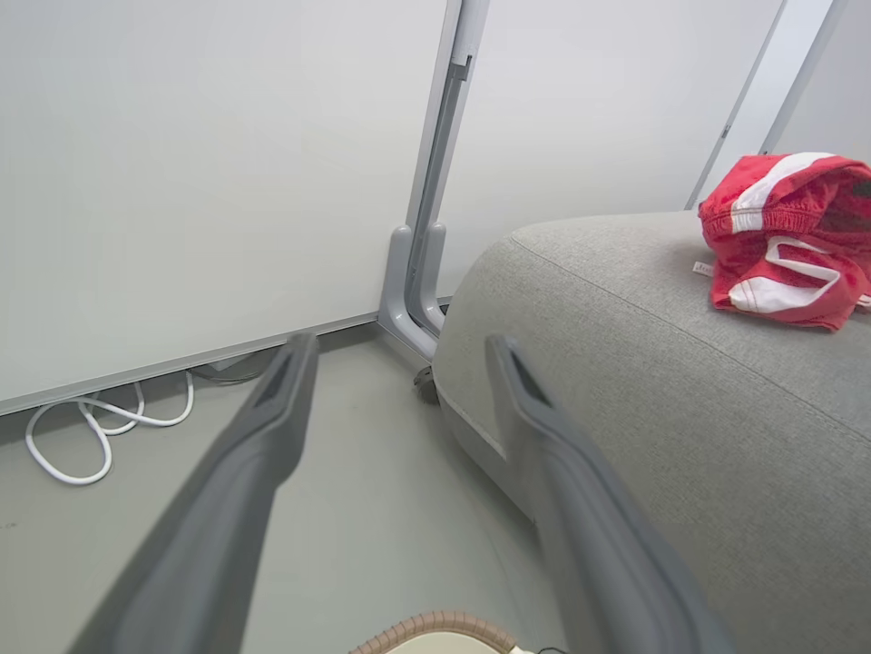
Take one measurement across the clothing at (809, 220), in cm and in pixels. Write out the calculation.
True span ~ 13.9 cm
Edges: (788, 323), (823, 153)
Apparent span = sqrt((823 - 788)**2 + (323 - 153)**2) = 174 px
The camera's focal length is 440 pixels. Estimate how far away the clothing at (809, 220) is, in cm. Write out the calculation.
Distance from the camera = focal length * true span / apparent span = 440 * 13.9 / 174 = 35.1 cm
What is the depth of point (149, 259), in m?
0.515
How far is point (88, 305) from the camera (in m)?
0.498
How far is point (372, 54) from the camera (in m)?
0.556
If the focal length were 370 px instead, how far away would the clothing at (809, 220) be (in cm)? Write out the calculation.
Distance from the camera = focal length * true span / apparent span = 370 * 13.9 / 174 = 29.6 cm
